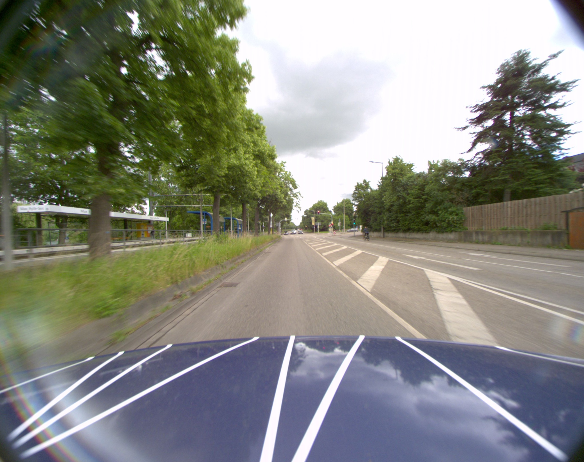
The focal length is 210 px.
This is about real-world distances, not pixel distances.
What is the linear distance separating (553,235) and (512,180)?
193 inches

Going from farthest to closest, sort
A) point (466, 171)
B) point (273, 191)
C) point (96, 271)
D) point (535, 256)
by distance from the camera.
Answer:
point (273, 191) > point (466, 171) > point (535, 256) > point (96, 271)

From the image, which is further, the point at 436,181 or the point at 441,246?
the point at 436,181

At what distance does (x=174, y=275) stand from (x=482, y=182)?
20.4m

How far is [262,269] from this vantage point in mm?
9419

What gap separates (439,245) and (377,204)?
14.9m

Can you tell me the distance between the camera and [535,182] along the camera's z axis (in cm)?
1258

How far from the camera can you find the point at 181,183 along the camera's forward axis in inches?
471

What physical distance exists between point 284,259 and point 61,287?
9.27 meters

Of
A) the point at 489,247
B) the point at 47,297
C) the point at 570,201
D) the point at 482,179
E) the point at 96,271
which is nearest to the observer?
the point at 47,297

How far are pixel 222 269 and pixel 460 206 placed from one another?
62.2 ft

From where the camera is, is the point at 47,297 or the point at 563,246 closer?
the point at 47,297

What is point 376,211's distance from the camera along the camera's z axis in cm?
2917

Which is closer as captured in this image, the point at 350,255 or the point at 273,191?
the point at 350,255

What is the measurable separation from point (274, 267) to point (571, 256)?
13.2 m

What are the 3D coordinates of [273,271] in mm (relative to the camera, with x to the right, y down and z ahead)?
(-850, 1640, 8889)

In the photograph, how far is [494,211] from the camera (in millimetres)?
13966

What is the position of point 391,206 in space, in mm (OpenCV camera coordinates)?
(12007, -3193, 24989)

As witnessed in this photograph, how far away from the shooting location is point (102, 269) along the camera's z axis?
4506 millimetres

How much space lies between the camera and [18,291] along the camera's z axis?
324 centimetres

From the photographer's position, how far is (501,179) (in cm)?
1365

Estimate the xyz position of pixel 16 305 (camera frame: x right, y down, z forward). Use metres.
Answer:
(-3.93, 1.01, 2.91)

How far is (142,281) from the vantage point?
15.3 ft
